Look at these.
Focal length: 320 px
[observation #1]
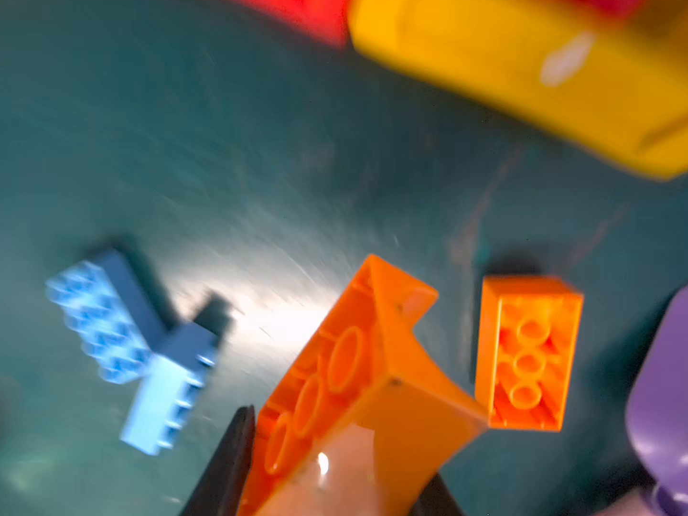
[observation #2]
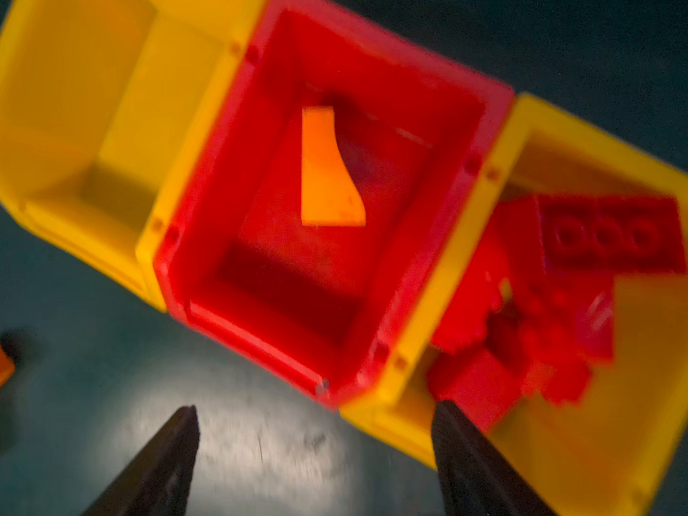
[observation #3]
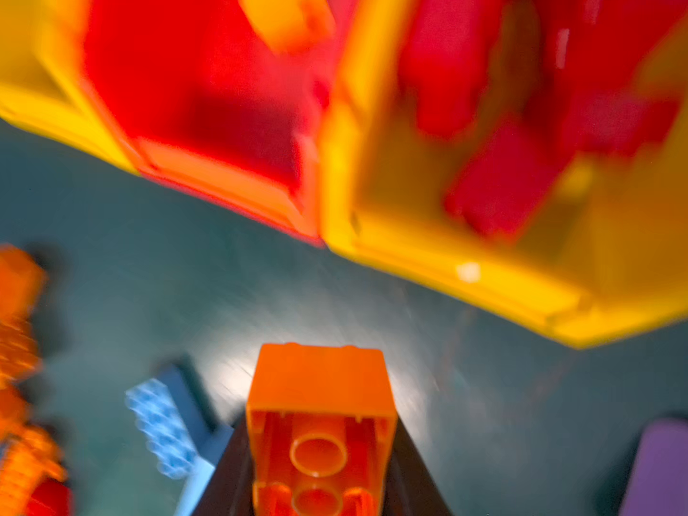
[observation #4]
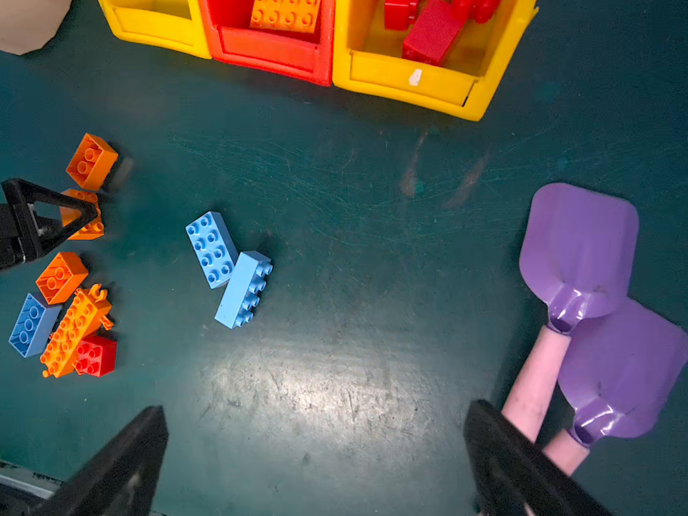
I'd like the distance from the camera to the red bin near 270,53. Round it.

approximately 26 cm

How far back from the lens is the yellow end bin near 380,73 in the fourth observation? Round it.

approximately 25 cm

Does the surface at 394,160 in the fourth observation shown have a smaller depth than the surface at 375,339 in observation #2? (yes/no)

no

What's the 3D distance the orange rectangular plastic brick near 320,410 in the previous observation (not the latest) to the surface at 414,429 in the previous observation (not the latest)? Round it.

approximately 17 cm

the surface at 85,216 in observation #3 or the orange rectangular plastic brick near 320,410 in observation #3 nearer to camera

the orange rectangular plastic brick near 320,410 in observation #3

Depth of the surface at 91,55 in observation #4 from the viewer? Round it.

approximately 33 cm

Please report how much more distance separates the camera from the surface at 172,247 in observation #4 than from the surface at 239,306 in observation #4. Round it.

approximately 4 cm

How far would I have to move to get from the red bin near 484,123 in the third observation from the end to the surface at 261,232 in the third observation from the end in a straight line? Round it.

approximately 14 cm

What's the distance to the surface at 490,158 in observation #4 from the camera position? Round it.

approximately 28 cm

